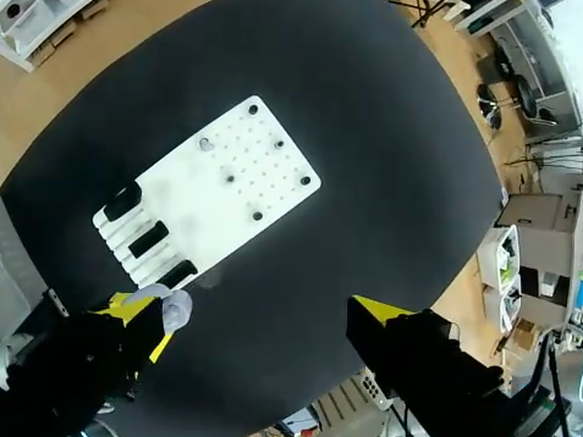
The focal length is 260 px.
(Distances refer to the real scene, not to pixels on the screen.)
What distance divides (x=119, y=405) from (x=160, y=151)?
484mm

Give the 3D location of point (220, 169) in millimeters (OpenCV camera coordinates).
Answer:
(-92, -65, 326)

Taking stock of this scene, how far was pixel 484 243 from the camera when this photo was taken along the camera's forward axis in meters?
1.349

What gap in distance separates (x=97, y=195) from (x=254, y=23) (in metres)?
0.361

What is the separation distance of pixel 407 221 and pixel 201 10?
1.612 ft

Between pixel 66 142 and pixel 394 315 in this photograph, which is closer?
pixel 394 315

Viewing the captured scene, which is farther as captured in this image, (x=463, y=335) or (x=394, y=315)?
(x=463, y=335)

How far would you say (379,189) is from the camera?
38.4 cm

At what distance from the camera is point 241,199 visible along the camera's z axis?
1.099 ft

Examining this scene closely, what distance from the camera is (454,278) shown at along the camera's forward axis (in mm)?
439

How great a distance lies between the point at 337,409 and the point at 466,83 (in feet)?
6.903

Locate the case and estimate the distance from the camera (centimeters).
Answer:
[174,311], 16.5 centimeters

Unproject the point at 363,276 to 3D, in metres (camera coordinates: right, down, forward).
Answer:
(0.114, 0.091, 0.390)

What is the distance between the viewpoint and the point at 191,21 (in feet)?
0.985

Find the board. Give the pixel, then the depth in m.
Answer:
(212, 192), 0.326 m

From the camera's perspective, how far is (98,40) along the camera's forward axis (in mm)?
839

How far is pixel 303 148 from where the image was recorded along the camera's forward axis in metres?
0.354

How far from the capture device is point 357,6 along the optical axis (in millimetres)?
358
